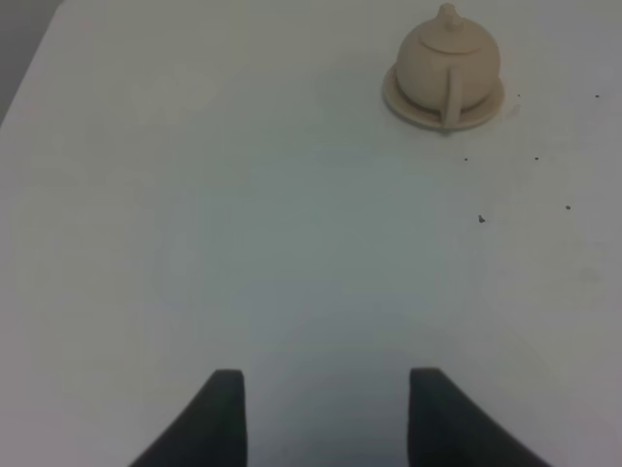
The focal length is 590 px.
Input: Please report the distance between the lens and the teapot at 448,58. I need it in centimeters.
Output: 48 cm.
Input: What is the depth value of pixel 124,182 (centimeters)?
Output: 49 cm.
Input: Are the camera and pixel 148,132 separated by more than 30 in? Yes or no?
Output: No.
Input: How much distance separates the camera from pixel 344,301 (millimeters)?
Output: 410 mm.
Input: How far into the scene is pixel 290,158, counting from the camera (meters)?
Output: 0.50 m.
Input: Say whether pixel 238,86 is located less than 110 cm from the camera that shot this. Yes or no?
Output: Yes.
